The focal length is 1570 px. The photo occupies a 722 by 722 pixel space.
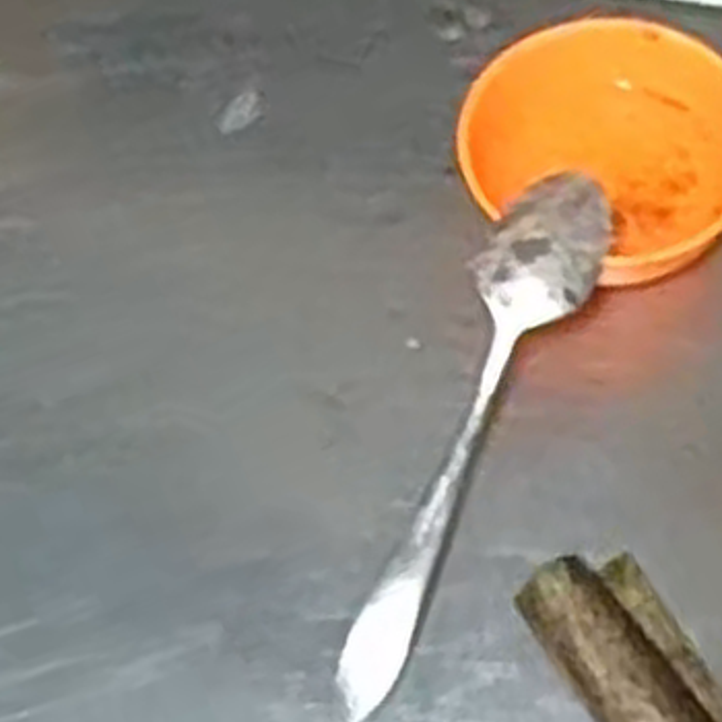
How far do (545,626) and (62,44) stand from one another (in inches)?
12.61

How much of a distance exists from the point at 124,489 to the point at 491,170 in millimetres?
174

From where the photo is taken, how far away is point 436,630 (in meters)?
0.508

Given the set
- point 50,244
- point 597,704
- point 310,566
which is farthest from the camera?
point 50,244

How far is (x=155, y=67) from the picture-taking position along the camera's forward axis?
25.59 inches

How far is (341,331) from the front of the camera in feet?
1.905

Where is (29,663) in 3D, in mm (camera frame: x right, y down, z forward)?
(-109, 100, 523)

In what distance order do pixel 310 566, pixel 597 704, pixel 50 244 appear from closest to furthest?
pixel 597 704 → pixel 310 566 → pixel 50 244

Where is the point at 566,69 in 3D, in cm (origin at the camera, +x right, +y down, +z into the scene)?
(7.5, -10.6, 57.2)

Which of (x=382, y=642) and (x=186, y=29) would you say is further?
(x=186, y=29)

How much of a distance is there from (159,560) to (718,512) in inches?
7.57

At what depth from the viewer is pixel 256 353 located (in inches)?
22.78

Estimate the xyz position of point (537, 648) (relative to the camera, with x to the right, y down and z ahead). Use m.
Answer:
(0.057, 0.093, 0.503)

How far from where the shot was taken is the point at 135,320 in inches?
23.22

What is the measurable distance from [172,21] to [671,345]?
0.252 meters

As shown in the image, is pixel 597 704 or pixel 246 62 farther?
pixel 246 62

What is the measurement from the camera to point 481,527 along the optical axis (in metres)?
0.525

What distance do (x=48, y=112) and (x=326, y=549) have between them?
22.3cm

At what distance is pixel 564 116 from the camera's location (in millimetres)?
574

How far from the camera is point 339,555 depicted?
0.529 meters

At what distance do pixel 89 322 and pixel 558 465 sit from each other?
0.182 m

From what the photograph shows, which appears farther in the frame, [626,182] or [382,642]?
[626,182]

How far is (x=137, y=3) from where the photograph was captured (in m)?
0.665
